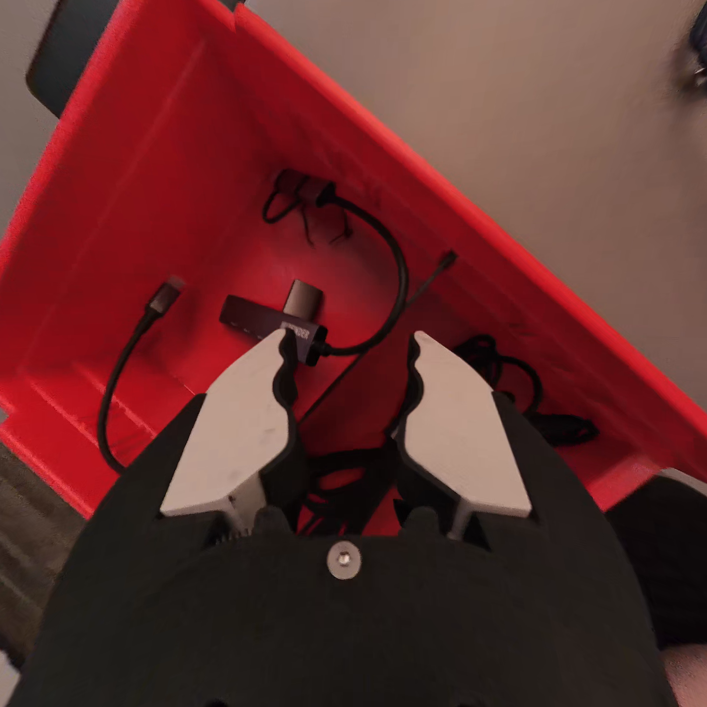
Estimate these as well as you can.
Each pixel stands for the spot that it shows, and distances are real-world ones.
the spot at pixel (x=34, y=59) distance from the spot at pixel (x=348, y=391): 0.34 metres.
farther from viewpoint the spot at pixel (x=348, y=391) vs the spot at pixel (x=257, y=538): The spot at pixel (x=348, y=391).
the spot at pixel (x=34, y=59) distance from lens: 0.22 metres.
